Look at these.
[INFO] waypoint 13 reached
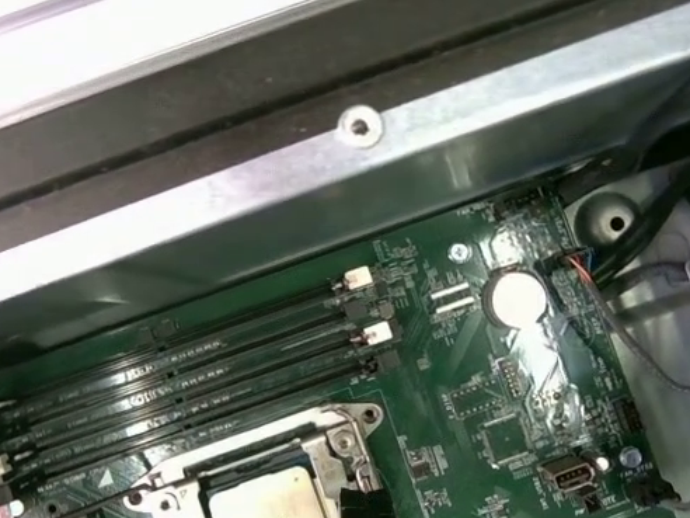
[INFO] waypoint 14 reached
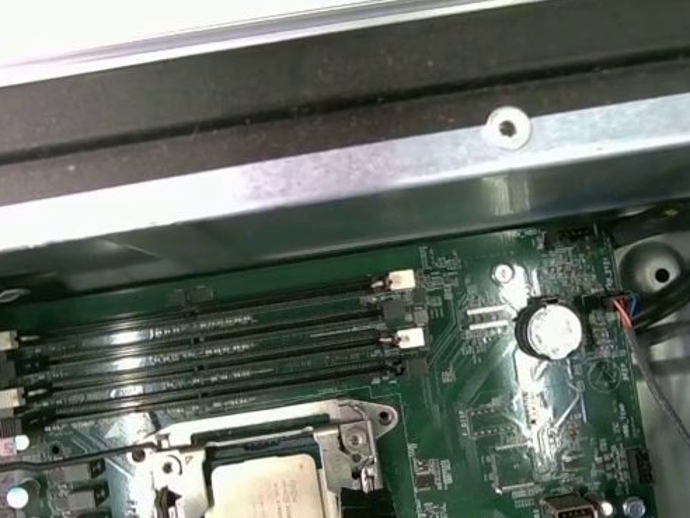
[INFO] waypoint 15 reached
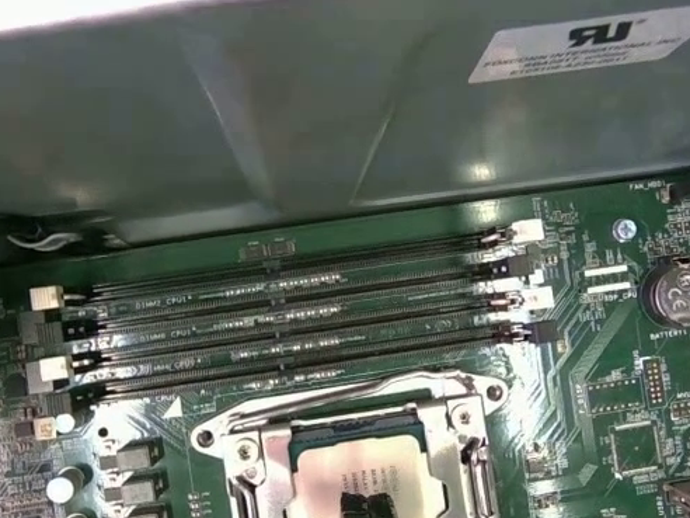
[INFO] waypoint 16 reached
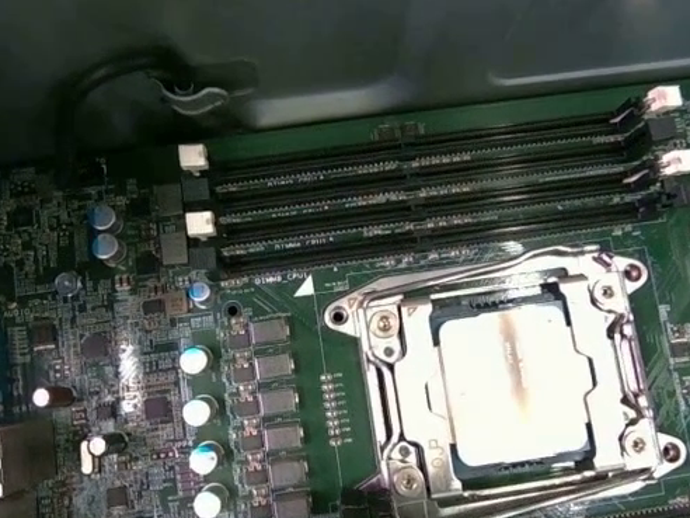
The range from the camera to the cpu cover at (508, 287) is 17.0 centimeters.
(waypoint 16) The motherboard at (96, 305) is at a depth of 16.9 centimeters.
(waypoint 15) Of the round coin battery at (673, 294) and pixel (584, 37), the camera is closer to pixel (584, 37).
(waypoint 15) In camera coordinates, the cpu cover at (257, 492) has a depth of 16.6 centimeters.
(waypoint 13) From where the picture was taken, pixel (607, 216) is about 22.9 centimeters away.
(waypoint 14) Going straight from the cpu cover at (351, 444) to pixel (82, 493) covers 10.1 centimeters.
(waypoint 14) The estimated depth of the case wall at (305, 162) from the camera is 6.4 centimeters.
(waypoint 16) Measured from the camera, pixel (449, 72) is 17.1 centimeters away.
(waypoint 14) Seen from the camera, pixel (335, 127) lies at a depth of 6.4 centimeters.
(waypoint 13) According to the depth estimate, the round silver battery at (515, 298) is 20.6 centimeters from the camera.
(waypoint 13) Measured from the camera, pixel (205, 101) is 6.3 centimeters away.
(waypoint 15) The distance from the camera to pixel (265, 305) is 17.6 centimeters.
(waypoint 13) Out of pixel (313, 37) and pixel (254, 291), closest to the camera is pixel (313, 37).
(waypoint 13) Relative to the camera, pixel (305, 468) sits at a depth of 19.7 centimeters.
